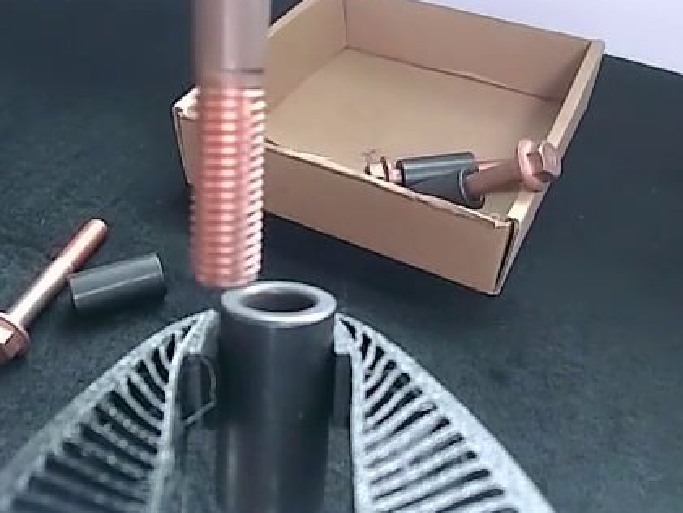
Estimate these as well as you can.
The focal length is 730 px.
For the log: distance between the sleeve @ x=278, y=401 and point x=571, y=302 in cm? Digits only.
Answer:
20.0
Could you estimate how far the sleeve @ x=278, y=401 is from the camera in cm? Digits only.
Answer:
11.4
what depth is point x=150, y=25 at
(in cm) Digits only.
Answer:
43.6
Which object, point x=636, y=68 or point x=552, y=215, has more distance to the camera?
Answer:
point x=636, y=68
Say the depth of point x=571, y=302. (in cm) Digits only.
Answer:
28.9
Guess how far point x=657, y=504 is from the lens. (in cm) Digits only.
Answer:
23.0
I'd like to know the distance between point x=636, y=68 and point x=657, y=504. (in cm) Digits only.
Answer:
27.3
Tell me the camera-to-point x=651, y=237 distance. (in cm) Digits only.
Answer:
31.8
